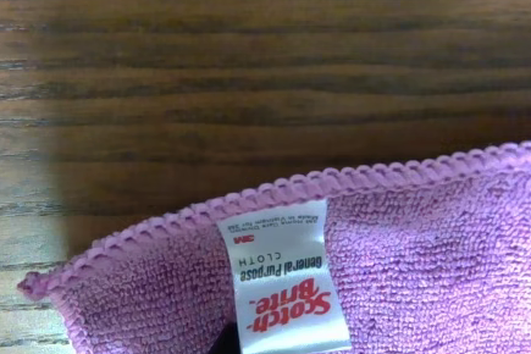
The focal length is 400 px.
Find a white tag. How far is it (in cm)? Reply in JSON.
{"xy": [288, 310], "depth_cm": 7.9}
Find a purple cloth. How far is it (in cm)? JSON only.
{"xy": [481, 237], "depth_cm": 9.0}
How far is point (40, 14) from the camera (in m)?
0.070
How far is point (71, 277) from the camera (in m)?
0.083
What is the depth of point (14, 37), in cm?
7.0
